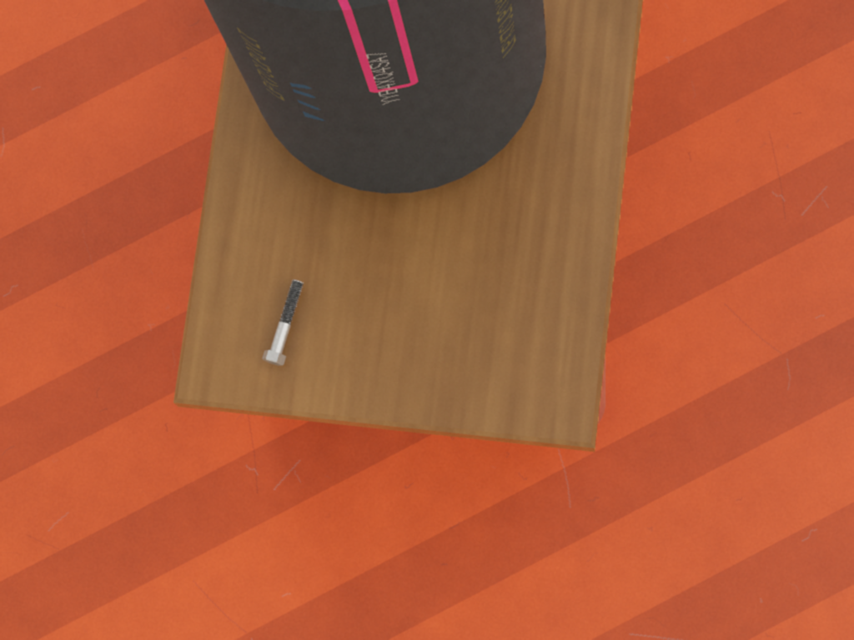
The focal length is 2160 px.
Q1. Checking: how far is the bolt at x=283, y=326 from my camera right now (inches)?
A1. 20.3 inches

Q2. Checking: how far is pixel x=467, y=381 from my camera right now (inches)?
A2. 20.2 inches

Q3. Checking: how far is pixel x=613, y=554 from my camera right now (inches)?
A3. 23.8 inches

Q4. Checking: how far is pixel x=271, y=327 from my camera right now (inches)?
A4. 20.4 inches

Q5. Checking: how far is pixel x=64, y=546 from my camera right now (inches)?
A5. 24.3 inches

